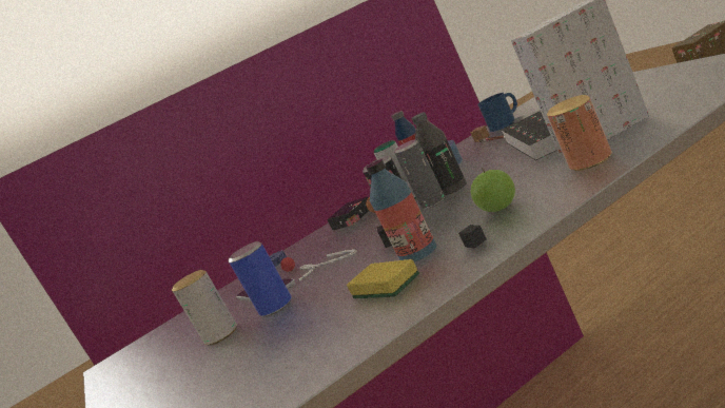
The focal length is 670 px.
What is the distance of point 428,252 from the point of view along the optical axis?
1.092 metres

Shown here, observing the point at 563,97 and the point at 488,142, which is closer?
the point at 563,97

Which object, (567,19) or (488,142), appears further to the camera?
(488,142)

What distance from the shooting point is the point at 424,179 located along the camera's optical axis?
4.317 ft

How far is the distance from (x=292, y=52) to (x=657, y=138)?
116.0 centimetres

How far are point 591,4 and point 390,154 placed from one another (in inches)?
19.48

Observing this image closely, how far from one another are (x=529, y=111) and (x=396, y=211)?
0.799m

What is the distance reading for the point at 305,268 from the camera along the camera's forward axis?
1350 millimetres

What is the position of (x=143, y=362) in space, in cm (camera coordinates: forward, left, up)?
(128.9, 42.0, -30.4)

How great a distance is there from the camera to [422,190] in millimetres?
1322

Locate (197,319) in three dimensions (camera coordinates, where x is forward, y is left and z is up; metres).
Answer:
(1.172, 0.288, -0.203)

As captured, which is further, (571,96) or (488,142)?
(488,142)

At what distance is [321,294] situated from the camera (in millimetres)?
1161

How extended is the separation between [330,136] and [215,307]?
935 mm

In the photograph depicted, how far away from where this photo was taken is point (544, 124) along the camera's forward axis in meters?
1.381

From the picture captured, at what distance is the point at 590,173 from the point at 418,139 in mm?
377

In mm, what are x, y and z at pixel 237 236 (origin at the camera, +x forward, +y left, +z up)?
(1911, 356, -93)

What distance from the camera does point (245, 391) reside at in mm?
934

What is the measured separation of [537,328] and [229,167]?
1219 millimetres

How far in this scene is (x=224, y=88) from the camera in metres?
1.885

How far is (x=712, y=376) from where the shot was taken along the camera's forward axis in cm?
192.4
